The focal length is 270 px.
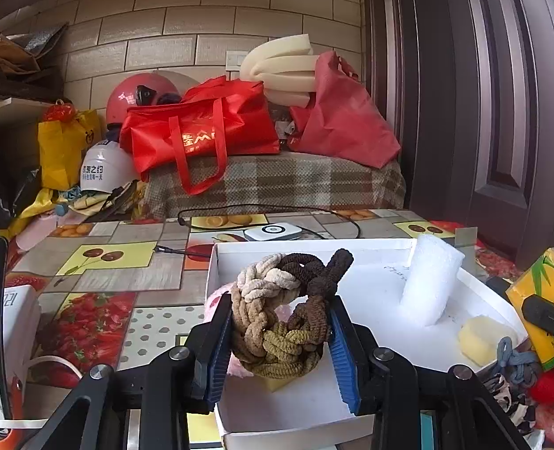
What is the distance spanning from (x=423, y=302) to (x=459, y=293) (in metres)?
0.096

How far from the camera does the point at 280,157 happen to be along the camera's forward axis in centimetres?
71.9

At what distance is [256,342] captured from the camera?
0.097m

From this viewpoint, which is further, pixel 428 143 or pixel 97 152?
pixel 428 143

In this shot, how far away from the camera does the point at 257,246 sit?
34.4 centimetres

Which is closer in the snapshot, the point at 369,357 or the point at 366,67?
the point at 369,357

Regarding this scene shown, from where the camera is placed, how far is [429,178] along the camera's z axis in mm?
781

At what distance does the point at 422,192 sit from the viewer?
0.789 m

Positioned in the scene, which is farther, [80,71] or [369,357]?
[80,71]

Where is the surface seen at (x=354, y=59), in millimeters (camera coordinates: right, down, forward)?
(324, -711, 979)

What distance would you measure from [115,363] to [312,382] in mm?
169

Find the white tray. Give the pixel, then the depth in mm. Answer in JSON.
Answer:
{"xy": [385, 276], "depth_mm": 352}

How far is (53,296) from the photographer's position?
261 mm

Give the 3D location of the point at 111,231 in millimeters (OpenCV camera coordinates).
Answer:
(-331, 10, 477)

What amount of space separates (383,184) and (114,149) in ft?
2.585

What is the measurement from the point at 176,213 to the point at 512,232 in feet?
3.085

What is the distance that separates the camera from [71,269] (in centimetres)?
32.8

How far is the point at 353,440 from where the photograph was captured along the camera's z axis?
0.136 meters
